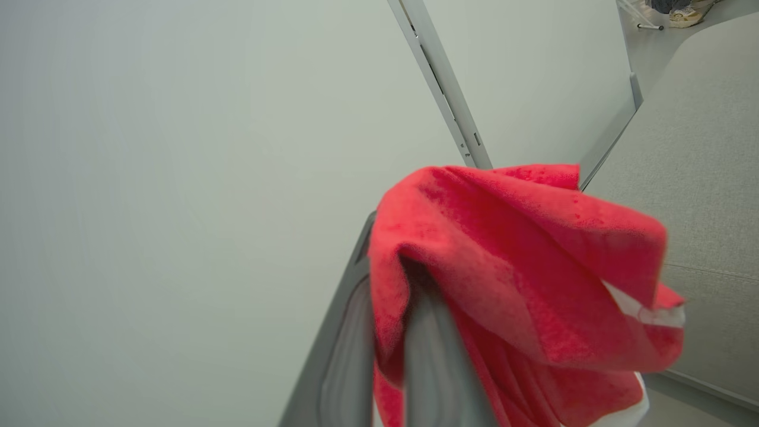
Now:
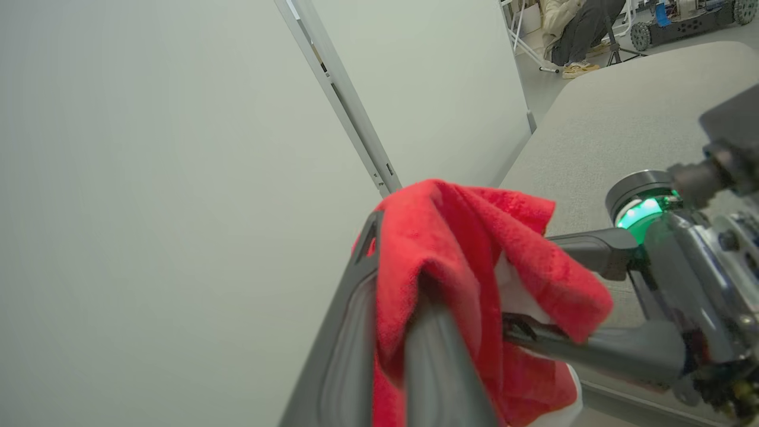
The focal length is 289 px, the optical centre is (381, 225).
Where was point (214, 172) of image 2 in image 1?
[306, 139]
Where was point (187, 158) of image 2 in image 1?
[282, 124]
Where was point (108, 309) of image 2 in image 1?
[212, 269]
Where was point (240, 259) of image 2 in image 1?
[327, 228]
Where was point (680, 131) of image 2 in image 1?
out of view
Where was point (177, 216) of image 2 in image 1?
[272, 182]
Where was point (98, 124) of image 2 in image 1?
[203, 89]
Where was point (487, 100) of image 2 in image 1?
[587, 61]
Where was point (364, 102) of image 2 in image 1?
[453, 65]
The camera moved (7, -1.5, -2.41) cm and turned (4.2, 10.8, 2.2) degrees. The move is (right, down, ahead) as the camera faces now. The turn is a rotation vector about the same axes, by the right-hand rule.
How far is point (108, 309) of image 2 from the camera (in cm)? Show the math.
Same point in image 1: (212, 269)
Lens distortion: too large to triangulate
Estimated depth ≈ 43.3 cm
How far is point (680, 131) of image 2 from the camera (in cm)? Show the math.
Same point in image 1: out of view, so can't triangulate
Estimated depth ≈ 52.1 cm
